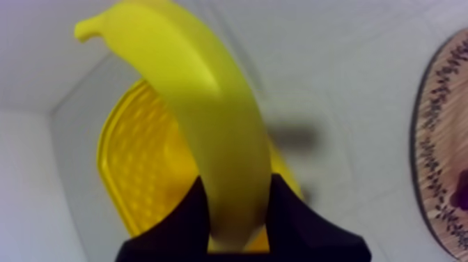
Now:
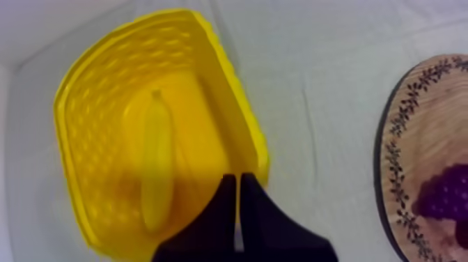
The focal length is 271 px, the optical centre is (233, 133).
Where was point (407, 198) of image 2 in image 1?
[445, 192]
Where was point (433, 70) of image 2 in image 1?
[462, 47]
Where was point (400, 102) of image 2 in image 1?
[431, 92]
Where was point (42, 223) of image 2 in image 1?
[112, 251]
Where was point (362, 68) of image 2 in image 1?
[389, 59]
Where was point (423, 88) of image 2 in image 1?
[453, 71]
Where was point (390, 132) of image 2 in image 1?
[423, 127]
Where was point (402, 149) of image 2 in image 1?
[437, 143]
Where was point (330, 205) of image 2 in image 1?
[370, 206]
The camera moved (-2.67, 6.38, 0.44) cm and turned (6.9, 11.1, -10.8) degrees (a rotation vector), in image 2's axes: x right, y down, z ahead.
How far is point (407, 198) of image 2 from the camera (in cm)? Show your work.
Match in image 1: (445, 192)
Lens distortion: too large to triangulate
Depth by eye ≈ 26.6 cm
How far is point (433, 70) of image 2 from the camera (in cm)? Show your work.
Match in image 1: (462, 47)
Lens distortion: too large to triangulate
Depth by eye ≈ 29.1 cm
